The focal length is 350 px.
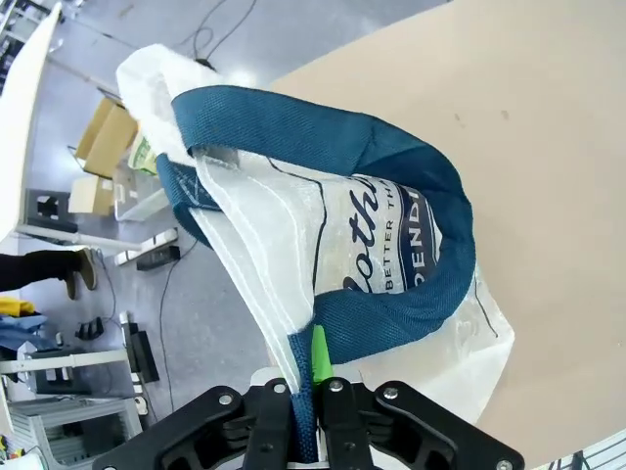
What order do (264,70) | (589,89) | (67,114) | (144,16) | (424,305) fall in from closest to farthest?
(424,305), (589,89), (264,70), (144,16), (67,114)

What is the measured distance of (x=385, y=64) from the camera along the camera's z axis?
1.370 ft

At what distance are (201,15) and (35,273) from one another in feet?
6.422

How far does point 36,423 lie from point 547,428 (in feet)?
6.107

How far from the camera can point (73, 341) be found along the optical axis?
2.195 meters

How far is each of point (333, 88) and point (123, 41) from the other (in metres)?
2.810

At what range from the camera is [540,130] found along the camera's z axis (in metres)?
0.331

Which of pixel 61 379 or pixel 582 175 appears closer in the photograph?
pixel 582 175

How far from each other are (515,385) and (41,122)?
4.416 m

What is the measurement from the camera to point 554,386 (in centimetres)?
29.6

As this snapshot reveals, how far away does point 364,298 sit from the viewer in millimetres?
179

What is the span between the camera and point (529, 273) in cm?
32.4

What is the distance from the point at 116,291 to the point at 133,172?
74.0cm

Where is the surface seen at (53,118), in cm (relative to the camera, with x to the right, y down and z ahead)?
(-265.7, -123.8, 279.0)

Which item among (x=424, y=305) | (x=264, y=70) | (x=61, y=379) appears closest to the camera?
(x=424, y=305)

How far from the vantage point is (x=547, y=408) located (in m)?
0.295

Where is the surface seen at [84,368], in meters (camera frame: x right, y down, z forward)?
(-1.655, 0.932, 2.081)

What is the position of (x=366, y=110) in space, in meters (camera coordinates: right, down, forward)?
(0.067, -0.163, 0.422)

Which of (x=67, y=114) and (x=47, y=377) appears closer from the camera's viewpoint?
(x=47, y=377)

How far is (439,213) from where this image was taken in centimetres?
23.6

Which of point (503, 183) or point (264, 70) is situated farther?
point (264, 70)

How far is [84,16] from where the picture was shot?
2.887 metres

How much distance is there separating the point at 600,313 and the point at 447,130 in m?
0.272
